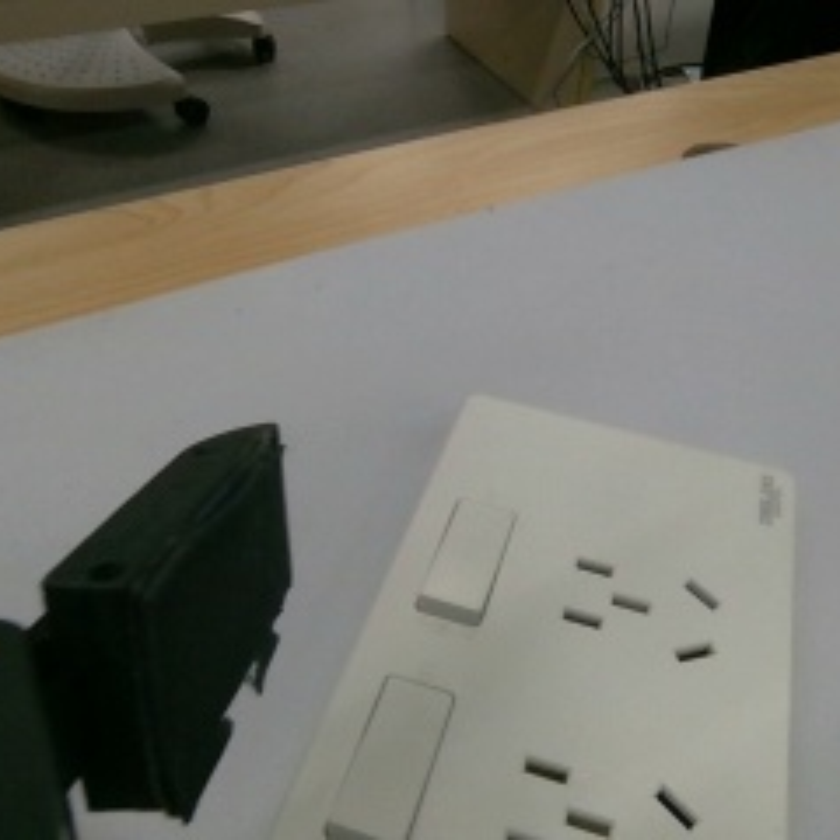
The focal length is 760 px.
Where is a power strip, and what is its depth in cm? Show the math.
Location: (558, 708)
Opposite edges: (367, 619), (787, 629)
Size in pixels = √((787 − 367)² + (629 − 619)²) = 420 px
Physical size ≈ 8.6 cm
Distance = focal length × physical size / size in pixels = 760 × 8.6 / 420 = 15.6 cm
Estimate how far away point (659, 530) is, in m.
0.171
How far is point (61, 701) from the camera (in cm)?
6.5
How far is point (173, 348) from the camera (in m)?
0.237
